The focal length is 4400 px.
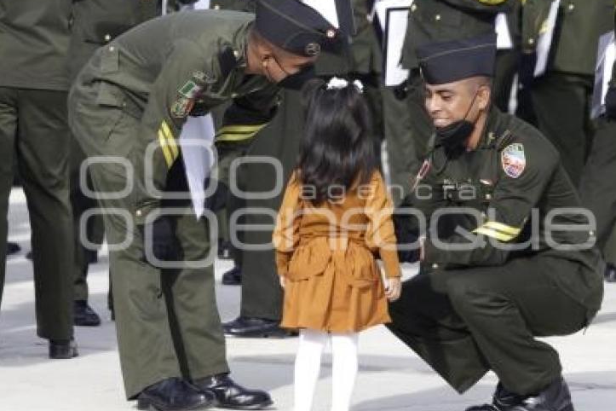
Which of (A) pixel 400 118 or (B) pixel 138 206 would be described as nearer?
(B) pixel 138 206

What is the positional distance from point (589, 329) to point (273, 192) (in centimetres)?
158

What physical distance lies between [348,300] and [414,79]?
8.09m

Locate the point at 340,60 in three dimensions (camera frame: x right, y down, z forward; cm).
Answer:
(15, -69, 2080)

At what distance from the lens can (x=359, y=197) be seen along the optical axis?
14250 millimetres

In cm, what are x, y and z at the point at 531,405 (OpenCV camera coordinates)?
(74, 66, 1463)

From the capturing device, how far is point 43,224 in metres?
17.7

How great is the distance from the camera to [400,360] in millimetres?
17921

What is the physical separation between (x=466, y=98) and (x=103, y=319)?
5.67 meters

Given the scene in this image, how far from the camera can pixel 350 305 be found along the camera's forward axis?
46.3 feet

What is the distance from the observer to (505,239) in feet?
48.0

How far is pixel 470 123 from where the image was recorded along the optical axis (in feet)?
48.3

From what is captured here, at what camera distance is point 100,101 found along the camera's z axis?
15.2 meters

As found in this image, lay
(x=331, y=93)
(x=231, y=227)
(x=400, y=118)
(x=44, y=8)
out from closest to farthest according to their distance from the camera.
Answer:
(x=331, y=93), (x=44, y=8), (x=231, y=227), (x=400, y=118)

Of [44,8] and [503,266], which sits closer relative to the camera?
[503,266]

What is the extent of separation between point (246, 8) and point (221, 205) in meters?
4.37

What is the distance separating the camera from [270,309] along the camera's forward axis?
1930 centimetres

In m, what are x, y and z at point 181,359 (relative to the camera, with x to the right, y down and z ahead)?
(-0.44, 0.54, 15.53)

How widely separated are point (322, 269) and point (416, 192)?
110cm

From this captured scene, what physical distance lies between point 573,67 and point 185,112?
834cm

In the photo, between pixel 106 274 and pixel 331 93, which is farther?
pixel 106 274

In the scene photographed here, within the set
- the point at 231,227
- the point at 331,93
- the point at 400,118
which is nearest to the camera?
the point at 331,93

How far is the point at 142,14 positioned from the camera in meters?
19.6
